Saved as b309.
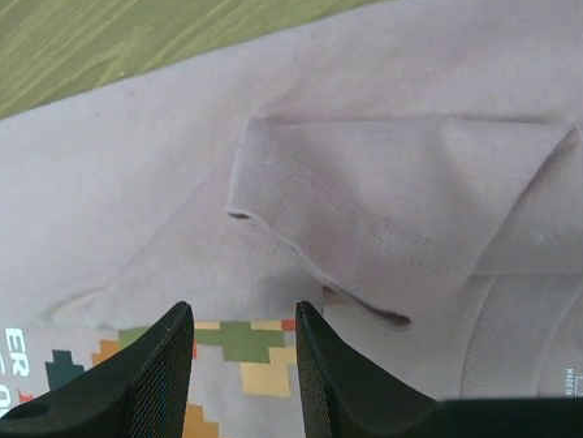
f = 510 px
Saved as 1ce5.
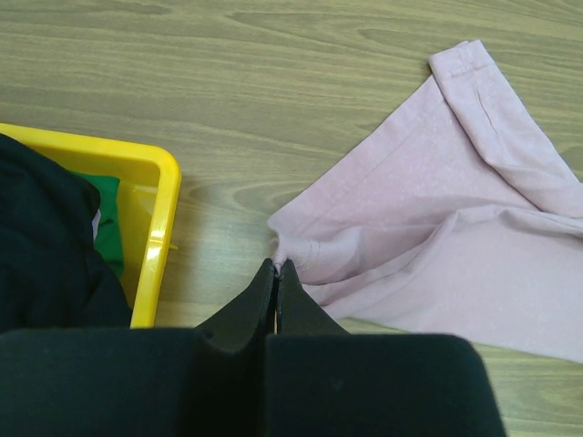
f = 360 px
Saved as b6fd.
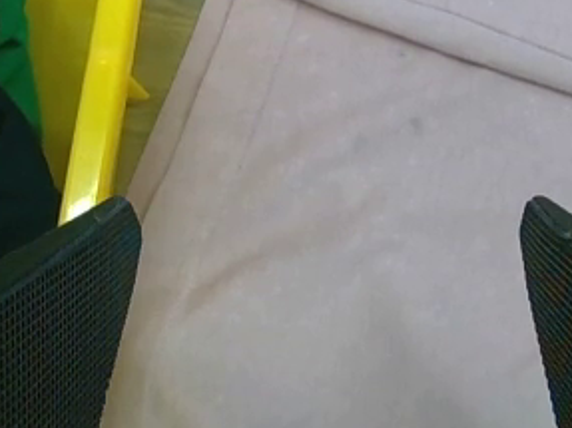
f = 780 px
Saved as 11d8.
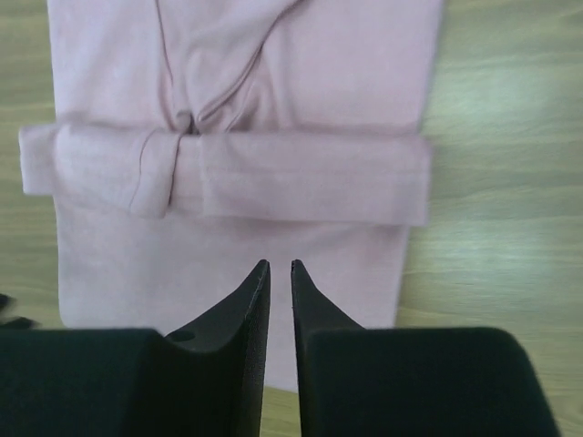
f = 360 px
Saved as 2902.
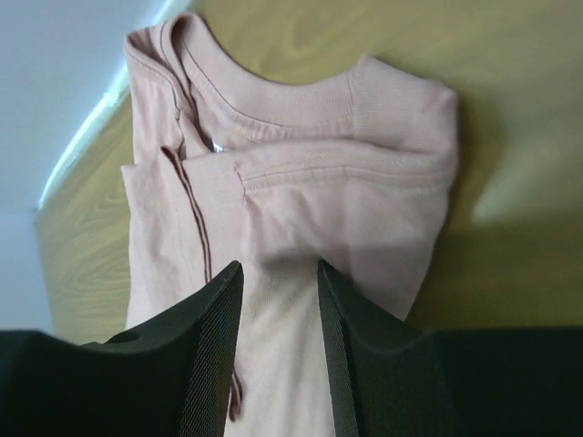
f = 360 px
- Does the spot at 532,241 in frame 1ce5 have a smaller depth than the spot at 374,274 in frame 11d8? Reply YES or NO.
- NO
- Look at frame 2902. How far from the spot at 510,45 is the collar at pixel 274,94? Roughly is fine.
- 95 millimetres
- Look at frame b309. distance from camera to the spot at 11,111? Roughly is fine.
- 247 millimetres
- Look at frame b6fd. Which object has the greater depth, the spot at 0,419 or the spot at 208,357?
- the spot at 208,357
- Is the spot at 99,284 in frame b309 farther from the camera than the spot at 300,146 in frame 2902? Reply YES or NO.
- YES
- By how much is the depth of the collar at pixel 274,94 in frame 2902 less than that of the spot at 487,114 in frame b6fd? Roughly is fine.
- 143 millimetres
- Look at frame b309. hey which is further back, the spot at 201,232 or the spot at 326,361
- the spot at 201,232
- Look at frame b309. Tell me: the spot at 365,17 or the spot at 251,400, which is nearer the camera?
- the spot at 365,17
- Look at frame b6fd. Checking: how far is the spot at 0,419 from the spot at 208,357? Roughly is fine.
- 200 millimetres
